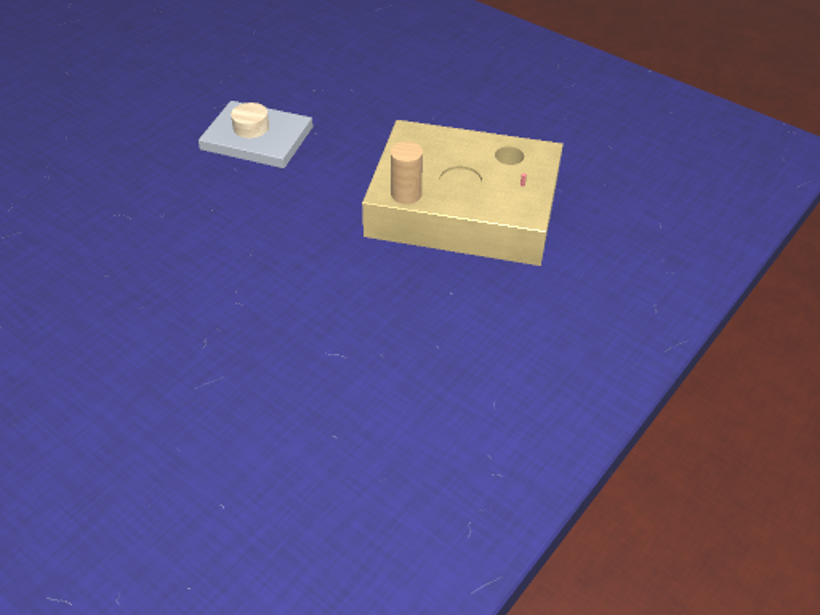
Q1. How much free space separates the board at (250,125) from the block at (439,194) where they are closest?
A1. 9.2 centimetres.

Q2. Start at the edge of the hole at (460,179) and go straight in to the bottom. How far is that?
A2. 0.3 centimetres.

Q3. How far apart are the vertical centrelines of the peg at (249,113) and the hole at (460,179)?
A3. 22.6 centimetres.

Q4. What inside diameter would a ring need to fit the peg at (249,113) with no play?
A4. 3.5 centimetres.

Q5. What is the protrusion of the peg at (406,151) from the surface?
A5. 4.5 centimetres.

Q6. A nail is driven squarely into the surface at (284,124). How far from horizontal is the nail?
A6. 90 degrees.

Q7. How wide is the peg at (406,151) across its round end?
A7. 2.6 centimetres.

